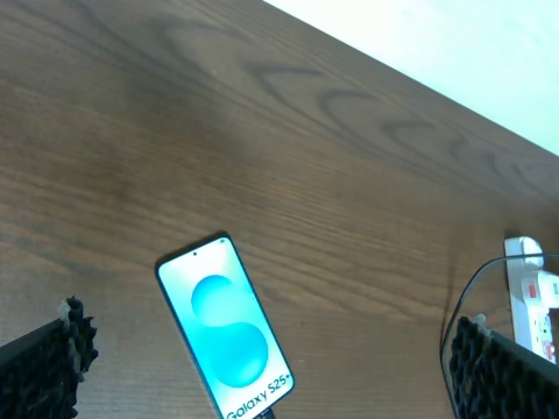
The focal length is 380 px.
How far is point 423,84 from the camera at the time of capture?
22.72 inches

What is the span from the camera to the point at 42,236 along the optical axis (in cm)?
28.5

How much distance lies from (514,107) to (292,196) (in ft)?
1.472

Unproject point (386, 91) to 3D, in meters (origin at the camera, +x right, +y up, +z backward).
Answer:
(0.149, 0.165, -0.529)

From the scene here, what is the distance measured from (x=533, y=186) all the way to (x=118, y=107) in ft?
2.256

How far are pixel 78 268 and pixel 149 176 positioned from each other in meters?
0.097

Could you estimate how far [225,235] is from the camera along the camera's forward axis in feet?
1.179

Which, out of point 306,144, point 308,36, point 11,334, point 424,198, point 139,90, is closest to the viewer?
point 11,334

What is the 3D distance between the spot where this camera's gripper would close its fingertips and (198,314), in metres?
0.243

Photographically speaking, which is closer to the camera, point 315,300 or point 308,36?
point 315,300

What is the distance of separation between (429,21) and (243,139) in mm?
282

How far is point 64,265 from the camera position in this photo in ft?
0.945

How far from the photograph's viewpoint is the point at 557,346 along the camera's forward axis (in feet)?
1.931

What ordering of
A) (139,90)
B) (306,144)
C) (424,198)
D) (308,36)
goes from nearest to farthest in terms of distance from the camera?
(139,90)
(306,144)
(308,36)
(424,198)

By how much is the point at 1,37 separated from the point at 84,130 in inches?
3.77

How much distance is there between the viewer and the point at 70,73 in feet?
1.056

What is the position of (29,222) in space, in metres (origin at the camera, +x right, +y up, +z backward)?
(-0.190, -0.010, -0.283)

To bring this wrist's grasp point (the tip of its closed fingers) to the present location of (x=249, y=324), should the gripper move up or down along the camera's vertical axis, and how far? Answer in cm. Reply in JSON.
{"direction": "down", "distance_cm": 7.0}

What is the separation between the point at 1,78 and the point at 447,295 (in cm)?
53.0

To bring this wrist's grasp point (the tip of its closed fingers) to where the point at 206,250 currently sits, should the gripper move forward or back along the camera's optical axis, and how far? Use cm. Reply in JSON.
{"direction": "forward", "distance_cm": 24.3}

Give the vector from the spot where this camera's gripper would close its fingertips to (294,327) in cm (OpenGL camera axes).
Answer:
(1.7, -8.3, -27.9)

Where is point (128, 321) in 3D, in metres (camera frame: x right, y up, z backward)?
(-0.121, -0.090, -0.302)

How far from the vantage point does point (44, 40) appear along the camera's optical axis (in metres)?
0.318

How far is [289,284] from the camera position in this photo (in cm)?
38.2

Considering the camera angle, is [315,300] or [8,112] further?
[315,300]

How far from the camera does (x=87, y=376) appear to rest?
0.279 meters
